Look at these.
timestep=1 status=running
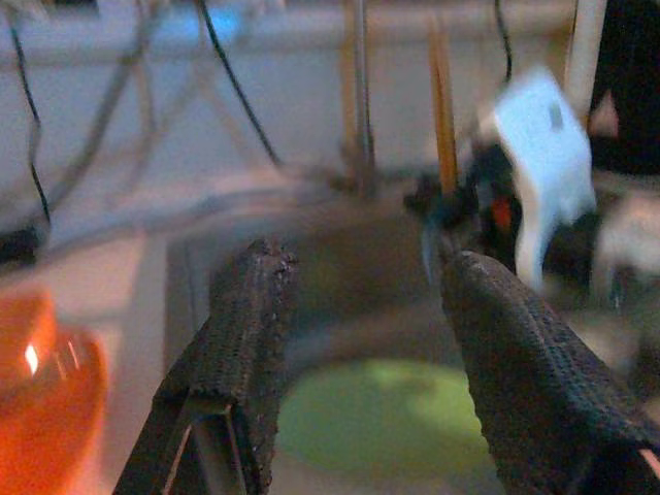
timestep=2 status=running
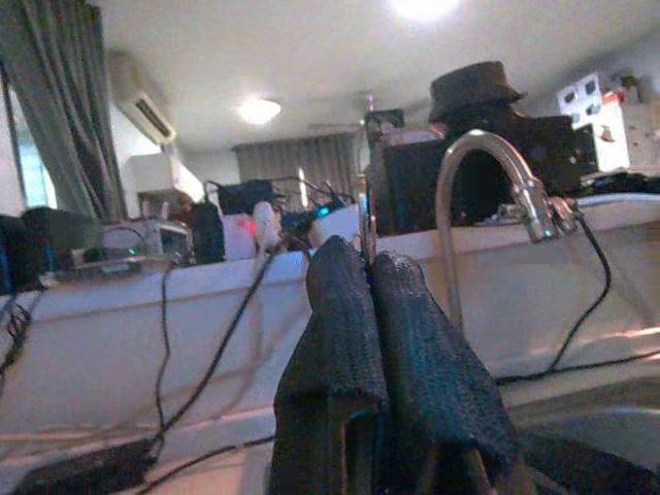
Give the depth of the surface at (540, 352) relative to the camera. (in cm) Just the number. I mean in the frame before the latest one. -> 6.6
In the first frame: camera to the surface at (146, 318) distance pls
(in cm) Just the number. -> 33.6
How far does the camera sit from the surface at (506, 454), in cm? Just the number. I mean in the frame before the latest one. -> 7.1
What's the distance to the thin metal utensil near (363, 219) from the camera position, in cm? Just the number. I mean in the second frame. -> 10.6
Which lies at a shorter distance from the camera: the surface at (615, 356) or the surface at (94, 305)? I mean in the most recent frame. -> surface at (94, 305)
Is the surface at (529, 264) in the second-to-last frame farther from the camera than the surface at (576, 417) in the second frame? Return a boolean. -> false
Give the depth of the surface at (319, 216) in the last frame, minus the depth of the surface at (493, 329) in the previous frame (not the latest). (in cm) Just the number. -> 46.1
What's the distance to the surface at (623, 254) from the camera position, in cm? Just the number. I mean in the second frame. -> 61.8
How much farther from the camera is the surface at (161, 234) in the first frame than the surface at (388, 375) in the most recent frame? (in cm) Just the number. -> 42.9
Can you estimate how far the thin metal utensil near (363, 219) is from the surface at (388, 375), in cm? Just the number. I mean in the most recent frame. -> 4.9
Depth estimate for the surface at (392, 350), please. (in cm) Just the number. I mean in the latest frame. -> 6.8
